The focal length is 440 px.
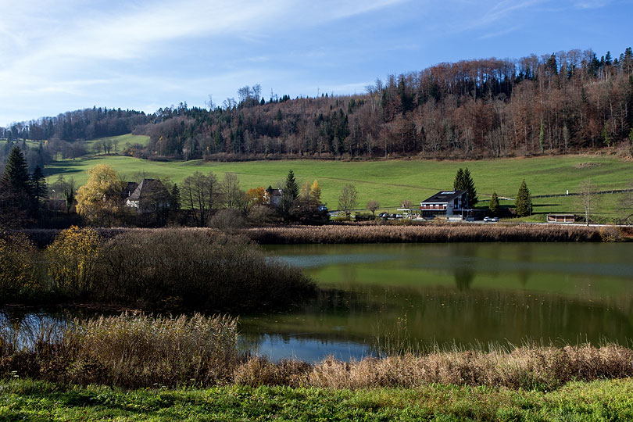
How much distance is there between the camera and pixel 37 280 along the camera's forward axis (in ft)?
65.5

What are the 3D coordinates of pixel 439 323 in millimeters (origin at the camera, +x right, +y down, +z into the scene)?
(4823, 4394, 17328)

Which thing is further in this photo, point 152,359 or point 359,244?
point 359,244

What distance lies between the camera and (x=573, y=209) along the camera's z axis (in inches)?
2259

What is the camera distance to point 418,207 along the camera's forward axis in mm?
65688

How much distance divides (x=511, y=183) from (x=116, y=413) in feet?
247

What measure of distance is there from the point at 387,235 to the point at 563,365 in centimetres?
3516

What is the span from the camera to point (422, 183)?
7912cm

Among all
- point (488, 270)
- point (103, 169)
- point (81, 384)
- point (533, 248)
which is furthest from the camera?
point (103, 169)

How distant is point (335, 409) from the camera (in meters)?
7.15

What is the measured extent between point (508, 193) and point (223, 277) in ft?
192

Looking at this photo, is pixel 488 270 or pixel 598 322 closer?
pixel 598 322

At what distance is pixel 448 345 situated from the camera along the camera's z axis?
14.4 metres

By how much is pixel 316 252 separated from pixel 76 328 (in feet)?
92.7

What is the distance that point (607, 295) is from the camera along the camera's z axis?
71.7ft

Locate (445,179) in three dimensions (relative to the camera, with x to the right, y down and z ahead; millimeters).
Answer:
(23076, -5681, 79375)

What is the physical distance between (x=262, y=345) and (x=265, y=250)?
79.8ft

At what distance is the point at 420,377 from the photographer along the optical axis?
30.2 ft

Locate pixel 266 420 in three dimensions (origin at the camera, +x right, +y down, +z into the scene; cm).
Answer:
(-75, 317, 671)

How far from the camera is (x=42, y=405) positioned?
690 centimetres

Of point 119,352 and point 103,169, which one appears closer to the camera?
point 119,352

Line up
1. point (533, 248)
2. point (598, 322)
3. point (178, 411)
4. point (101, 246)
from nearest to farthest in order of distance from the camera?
point (178, 411), point (598, 322), point (101, 246), point (533, 248)

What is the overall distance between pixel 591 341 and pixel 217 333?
40.5 feet
